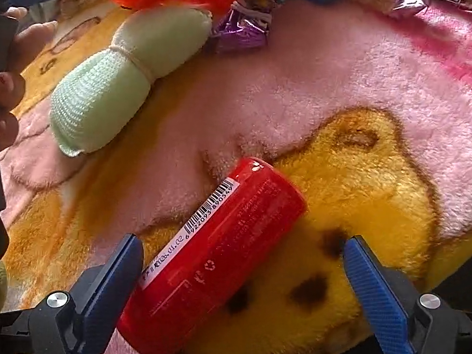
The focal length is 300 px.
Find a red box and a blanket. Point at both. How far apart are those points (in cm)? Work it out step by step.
Red box: pixel (217, 256), depth: about 10.6 cm
Blanket: pixel (367, 87), depth: about 15.4 cm
Gap in the image plane: about 11.1 cm
Depth gap = 15.4 - 10.6 = 4.8 cm
Total distance = sqrt(gap in the image plane^2 + depth gap^2) = sqrt(11.1^2 + 4.8^2) = 12.1 cm
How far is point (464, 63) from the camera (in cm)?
14.4
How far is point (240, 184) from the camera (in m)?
0.114
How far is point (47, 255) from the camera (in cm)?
15.6
